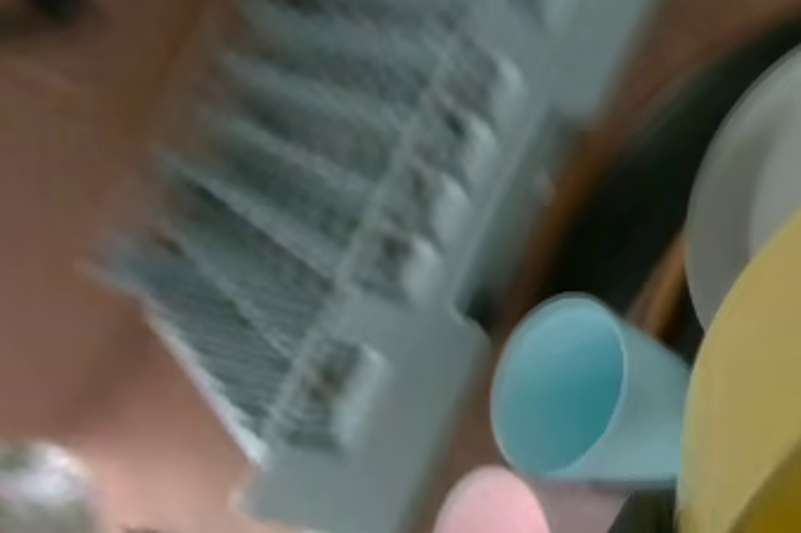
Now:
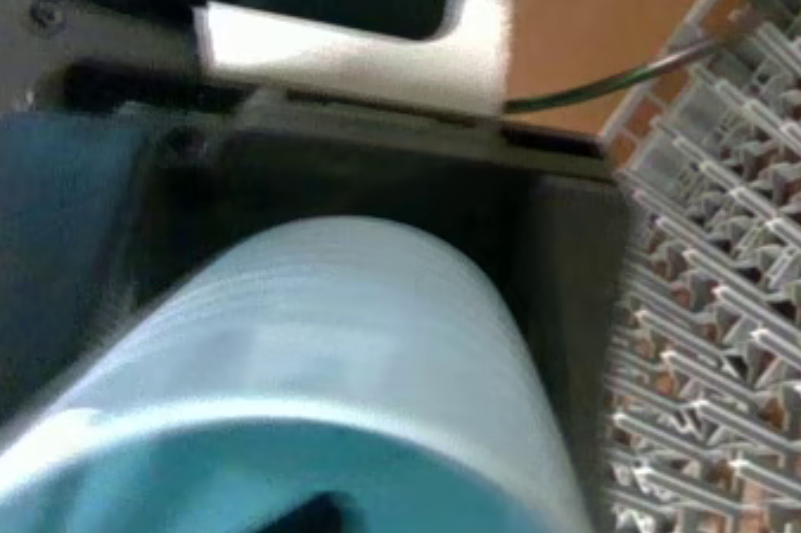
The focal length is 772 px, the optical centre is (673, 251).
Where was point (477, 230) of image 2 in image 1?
moved
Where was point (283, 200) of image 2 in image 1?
moved
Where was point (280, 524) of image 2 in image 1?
on the gripper
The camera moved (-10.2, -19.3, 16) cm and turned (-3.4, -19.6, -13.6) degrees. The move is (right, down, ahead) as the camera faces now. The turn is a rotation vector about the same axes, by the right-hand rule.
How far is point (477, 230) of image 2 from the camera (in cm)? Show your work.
Same point in image 1: it moved, so can't triangulate
Depth by eye: about 13.9 cm
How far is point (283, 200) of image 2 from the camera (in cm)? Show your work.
Same point in image 1: it moved, so can't triangulate
Depth by eye: about 12.8 cm
